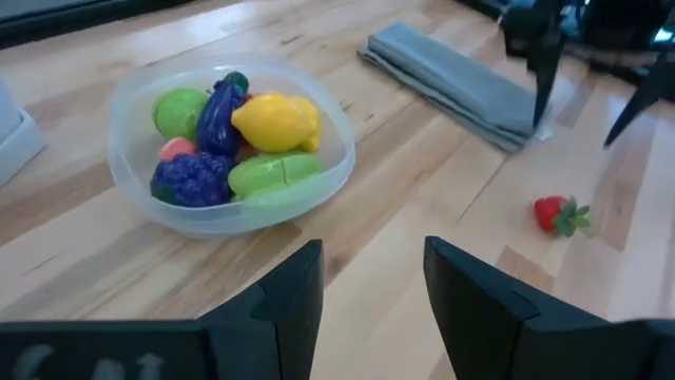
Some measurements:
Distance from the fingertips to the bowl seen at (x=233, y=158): 7.1 inches.
